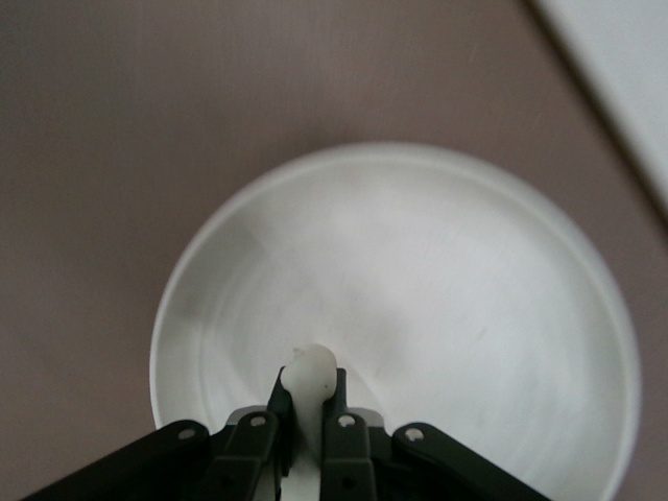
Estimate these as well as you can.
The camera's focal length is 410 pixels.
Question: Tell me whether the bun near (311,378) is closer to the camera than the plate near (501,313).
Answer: yes

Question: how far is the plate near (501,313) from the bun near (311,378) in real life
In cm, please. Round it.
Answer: 9cm

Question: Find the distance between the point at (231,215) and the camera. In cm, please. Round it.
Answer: 17cm

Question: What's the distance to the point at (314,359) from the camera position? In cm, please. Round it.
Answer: 14cm

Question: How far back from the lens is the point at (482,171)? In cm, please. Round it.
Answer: 17cm

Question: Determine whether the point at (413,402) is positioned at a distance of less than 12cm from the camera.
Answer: no

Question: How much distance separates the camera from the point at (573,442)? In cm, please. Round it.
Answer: 17cm

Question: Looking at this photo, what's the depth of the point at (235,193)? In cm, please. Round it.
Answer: 19cm

